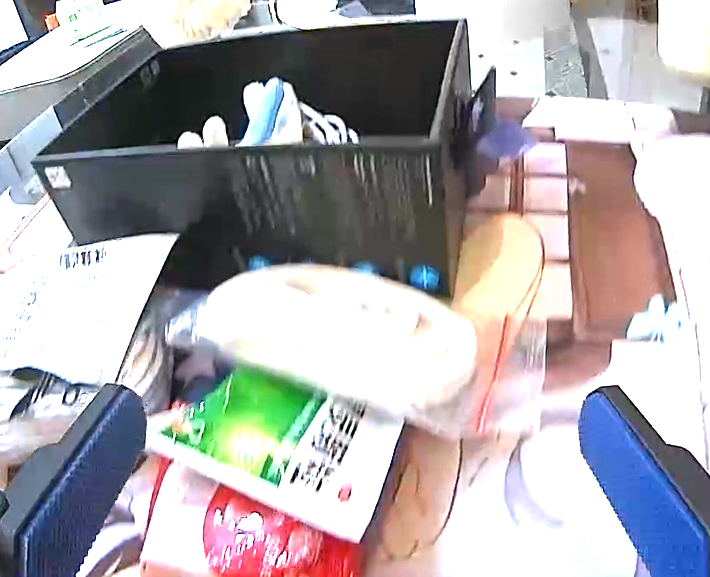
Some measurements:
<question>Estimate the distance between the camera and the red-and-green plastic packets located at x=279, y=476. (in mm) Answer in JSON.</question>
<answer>{"answer_mm": 133}</answer>
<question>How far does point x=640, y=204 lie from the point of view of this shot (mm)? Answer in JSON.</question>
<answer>{"answer_mm": 222}</answer>
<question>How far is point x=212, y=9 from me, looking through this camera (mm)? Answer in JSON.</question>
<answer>{"answer_mm": 497}</answer>
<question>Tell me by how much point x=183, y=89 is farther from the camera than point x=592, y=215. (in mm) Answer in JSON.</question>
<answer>{"answer_mm": 60}</answer>
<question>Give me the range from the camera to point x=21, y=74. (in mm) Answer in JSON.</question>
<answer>{"answer_mm": 1018}</answer>
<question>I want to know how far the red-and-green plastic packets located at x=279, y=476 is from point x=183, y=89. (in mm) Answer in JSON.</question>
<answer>{"answer_mm": 238}</answer>
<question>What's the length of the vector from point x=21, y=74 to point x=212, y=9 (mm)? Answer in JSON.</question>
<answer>{"answer_mm": 867}</answer>
